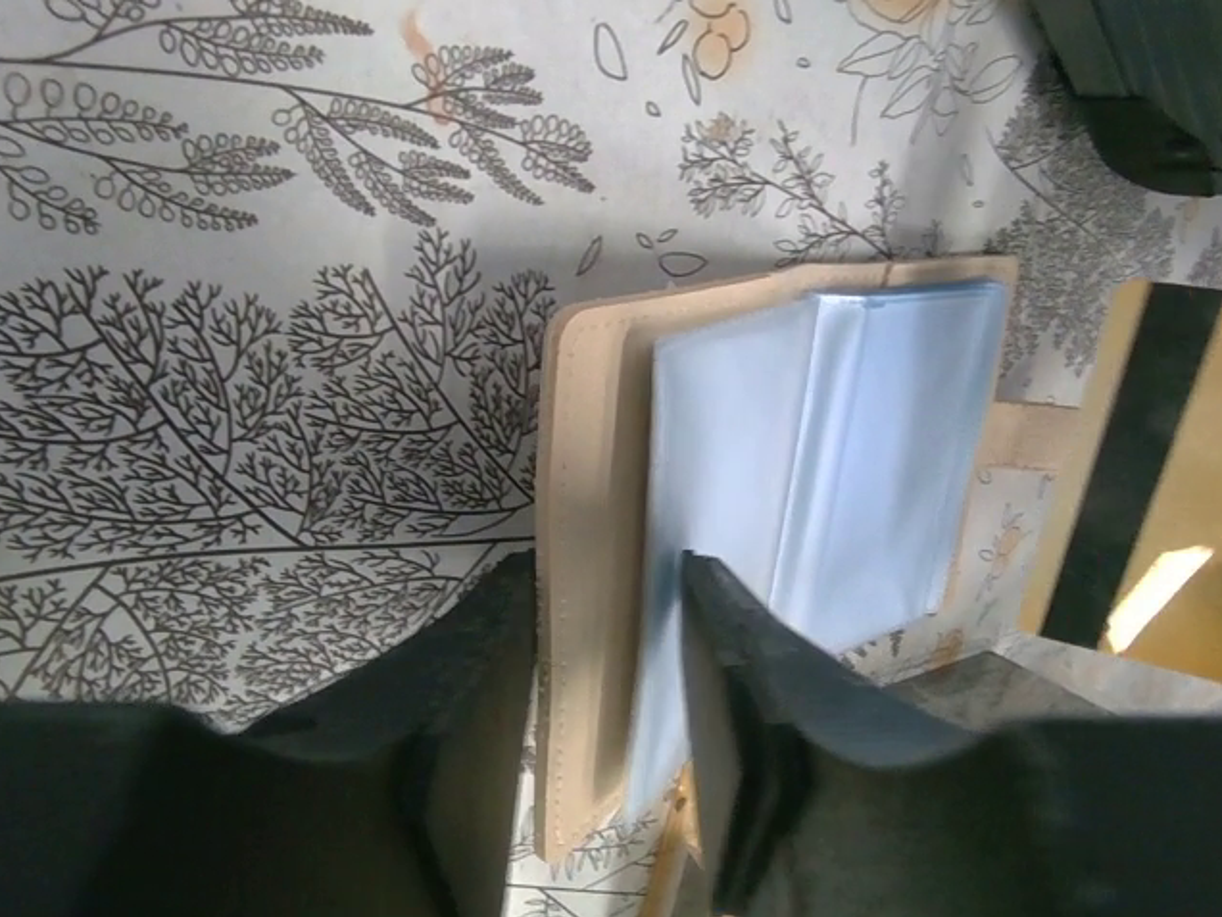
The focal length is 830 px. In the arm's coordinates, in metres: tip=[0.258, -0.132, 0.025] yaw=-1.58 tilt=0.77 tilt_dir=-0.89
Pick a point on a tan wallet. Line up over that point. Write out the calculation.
Tan wallet: at (606, 331)
Going straight down, the gripper lands at: (612, 574)
Error right in the image ≈ -0.005 m
Error up in the image ≈ 0.046 m
Image right, in the arm's axes = (cos(yaw), sin(yaw)) = (cos(-1.58), sin(-1.58)) = (-0.009, -1.000)
Image up, in the arm's axes = (-sin(yaw), cos(yaw)) = (1.000, -0.009)
Move = error right × image right + error up × image up = -0.005 × (-0.009, -1.000) + 0.046 × (1.000, -0.009) = (0.046, 0.005) m
Goal = tip + move = (0.258, -0.132) + (0.046, 0.005) = (0.304, -0.127) m
Length of the move = √(0.046² + 0.005²) = 0.046 m
Lined up to begin with (within 0.02 m)? 0.046 ≥ 0.02, so no
